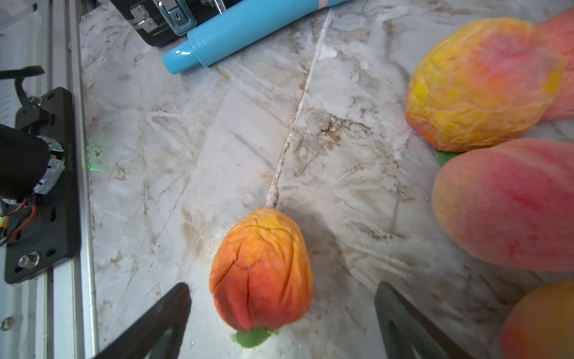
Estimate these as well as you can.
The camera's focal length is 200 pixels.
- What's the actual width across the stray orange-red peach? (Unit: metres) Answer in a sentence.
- A gripper closing on the stray orange-red peach needs an opening of about 0.059 m.
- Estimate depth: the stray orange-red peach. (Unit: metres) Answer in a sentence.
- Relative to the camera, the stray orange-red peach sits at a depth of 0.112 m.
